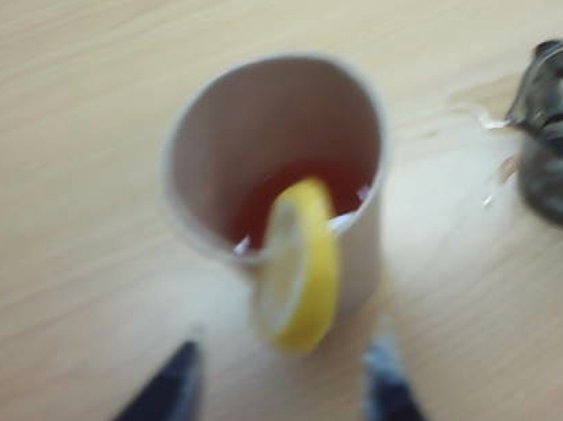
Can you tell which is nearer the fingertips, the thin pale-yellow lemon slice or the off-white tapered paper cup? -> the thin pale-yellow lemon slice
